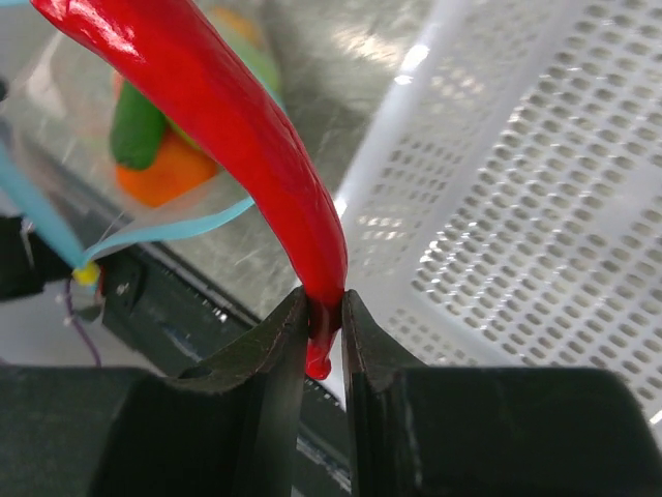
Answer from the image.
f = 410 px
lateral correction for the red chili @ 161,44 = left
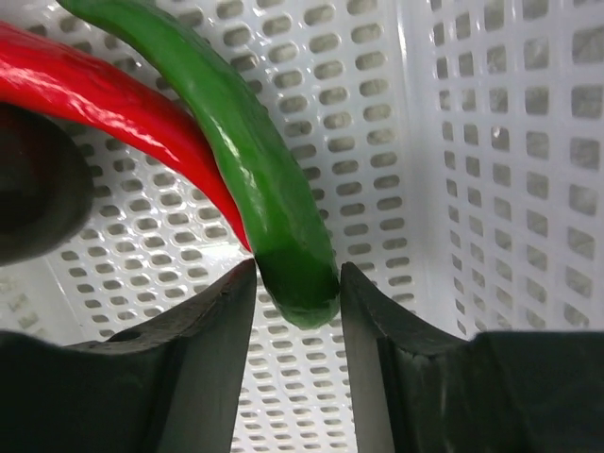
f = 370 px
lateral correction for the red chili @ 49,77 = left
